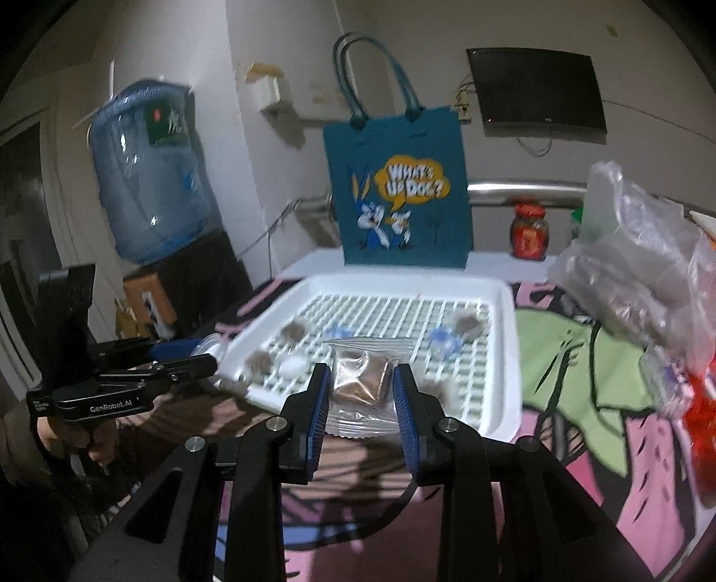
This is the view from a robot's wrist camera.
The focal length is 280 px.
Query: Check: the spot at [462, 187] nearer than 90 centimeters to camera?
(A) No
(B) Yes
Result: B
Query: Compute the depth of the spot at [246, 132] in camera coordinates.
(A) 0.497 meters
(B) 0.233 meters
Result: A
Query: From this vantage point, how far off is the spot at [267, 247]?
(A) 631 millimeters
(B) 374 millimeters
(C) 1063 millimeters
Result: A
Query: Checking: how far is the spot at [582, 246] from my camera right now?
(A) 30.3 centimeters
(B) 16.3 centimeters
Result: A
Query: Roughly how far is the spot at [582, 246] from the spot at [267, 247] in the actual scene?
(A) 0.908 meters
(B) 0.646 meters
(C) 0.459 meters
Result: B
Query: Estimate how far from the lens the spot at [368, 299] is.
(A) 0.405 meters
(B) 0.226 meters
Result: A
